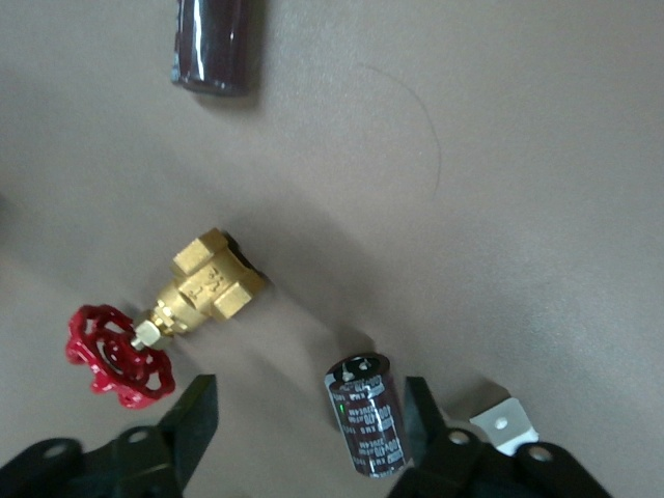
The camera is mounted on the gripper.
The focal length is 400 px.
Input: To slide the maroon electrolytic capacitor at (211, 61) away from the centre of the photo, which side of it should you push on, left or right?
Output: Right
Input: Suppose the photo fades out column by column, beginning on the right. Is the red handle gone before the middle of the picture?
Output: No
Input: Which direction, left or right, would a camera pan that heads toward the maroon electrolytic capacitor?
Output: Left
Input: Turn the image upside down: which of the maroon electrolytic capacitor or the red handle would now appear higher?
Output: The red handle
